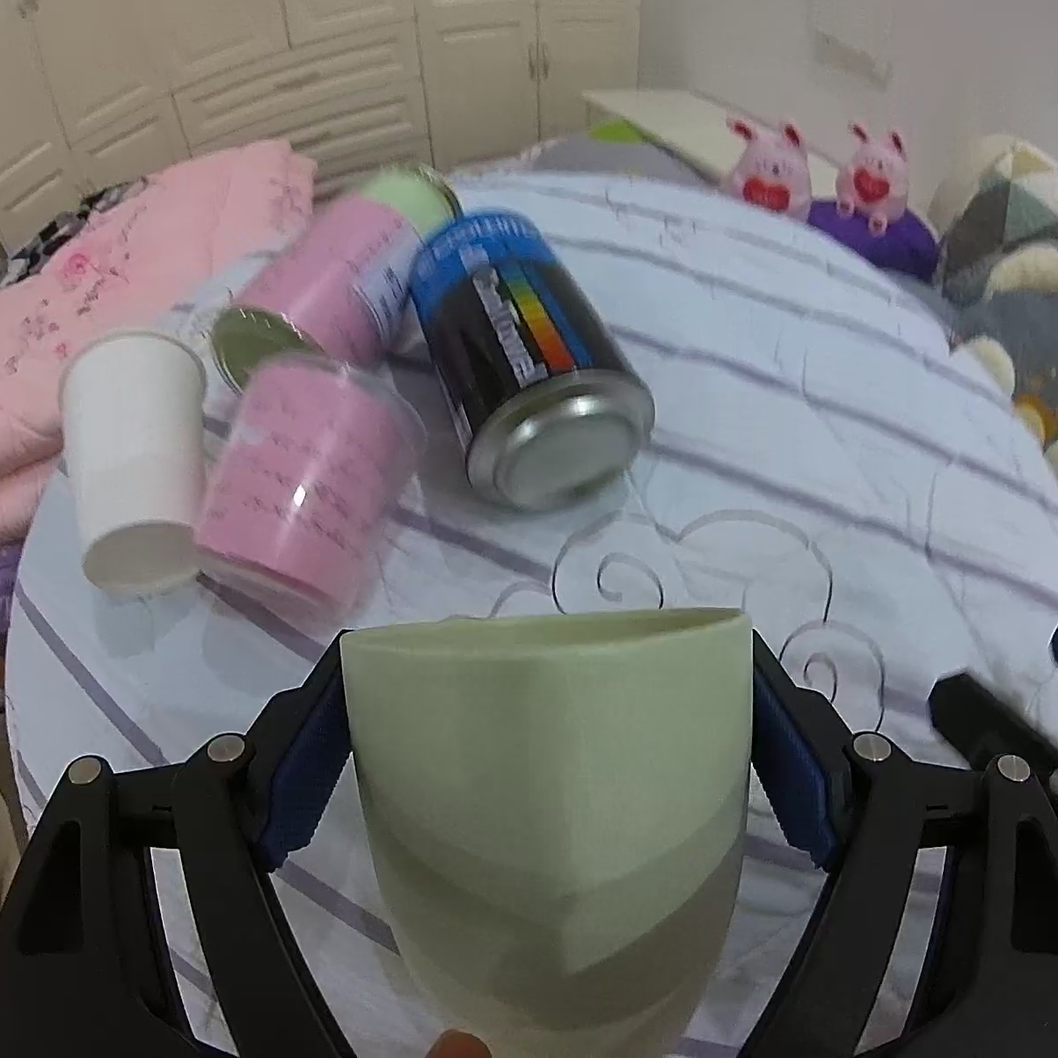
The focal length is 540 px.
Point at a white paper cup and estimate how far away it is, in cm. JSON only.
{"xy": [134, 389], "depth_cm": 15.6}
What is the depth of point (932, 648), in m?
0.155
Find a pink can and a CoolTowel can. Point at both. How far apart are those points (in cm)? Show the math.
Pink can: at (319, 456), depth ≈ 14.8 cm
CoolTowel can: at (549, 408), depth ≈ 15.1 cm
Offset across the image ≈ 6.8 cm
Depth offset = 15.1 - 14.8 = 0.3 cm
Distance = √(offset across the image² + depth offset²) = √(6.8² + 0.3²) = 6.8 cm
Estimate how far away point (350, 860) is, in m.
0.124
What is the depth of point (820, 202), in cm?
63.1
